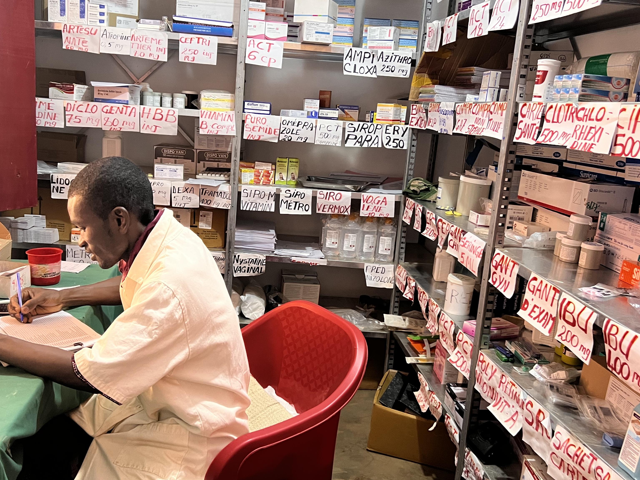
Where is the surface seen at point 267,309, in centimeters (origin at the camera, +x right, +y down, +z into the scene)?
(-33, 44, 371)

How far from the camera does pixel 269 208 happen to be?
3425 millimetres

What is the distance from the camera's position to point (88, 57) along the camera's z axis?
142 inches

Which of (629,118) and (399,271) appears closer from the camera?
(629,118)

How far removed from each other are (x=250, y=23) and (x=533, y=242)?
1.97 m

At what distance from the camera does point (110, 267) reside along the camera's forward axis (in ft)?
5.48

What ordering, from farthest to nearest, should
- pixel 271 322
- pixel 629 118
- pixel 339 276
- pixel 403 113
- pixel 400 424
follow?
1. pixel 339 276
2. pixel 403 113
3. pixel 400 424
4. pixel 271 322
5. pixel 629 118

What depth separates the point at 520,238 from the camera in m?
2.30

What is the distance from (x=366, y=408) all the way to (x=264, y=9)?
233 centimetres

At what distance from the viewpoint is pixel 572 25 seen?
2477mm

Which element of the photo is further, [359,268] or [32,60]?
[359,268]

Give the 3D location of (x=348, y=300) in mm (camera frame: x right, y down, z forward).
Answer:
(193, 420, 4086)

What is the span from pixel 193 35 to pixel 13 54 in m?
0.91

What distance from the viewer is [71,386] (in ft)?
4.77

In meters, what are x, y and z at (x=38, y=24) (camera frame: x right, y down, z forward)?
(-1.52, -1.17, 3.11)

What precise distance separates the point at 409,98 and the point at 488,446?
1.97m

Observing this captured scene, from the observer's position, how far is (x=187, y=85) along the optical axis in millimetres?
3724

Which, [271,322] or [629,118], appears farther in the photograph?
[271,322]

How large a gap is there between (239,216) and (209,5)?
4.34 ft

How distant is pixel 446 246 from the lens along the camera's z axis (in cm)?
273

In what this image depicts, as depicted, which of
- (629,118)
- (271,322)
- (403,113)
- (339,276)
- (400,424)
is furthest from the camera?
(339,276)

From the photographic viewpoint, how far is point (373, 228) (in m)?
3.61

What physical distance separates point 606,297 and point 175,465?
125cm
